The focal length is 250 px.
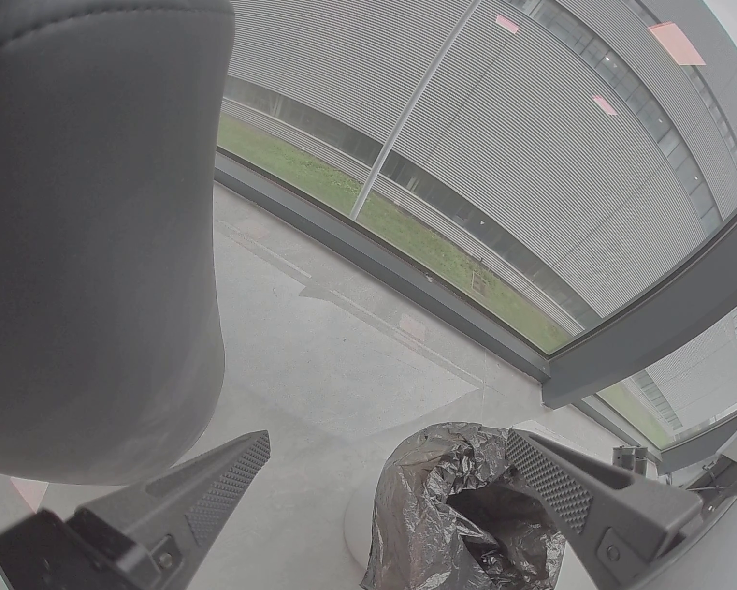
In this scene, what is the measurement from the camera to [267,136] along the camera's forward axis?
58.7cm

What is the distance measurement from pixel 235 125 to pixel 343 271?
1.734 ft

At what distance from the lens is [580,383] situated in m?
0.537

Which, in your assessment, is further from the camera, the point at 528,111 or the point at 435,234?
the point at 435,234

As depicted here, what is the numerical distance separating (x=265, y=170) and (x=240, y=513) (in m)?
0.768

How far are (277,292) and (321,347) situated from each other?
14.7 cm

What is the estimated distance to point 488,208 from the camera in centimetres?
52.8

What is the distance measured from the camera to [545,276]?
568 millimetres

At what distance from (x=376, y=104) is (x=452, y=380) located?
644 mm

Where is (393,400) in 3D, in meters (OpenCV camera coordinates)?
(0.048, 0.204, 0.460)

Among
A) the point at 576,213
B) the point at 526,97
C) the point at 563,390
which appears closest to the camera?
the point at 526,97

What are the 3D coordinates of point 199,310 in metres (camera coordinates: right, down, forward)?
(-0.130, 0.011, 0.172)

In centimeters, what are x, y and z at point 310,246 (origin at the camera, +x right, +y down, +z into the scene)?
(-14.3, -12.0, 61.5)

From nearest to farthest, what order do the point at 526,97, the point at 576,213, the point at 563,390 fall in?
the point at 526,97
the point at 576,213
the point at 563,390

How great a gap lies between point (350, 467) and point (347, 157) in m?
0.648

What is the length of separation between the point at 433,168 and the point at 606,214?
419 mm

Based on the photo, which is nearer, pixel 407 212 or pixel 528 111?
pixel 528 111

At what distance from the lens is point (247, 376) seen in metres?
0.378

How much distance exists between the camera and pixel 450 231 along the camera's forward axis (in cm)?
59.6

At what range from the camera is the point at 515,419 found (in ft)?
1.803

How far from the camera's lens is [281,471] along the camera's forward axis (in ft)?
1.021

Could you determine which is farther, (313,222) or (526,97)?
(313,222)

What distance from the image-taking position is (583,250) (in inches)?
19.12
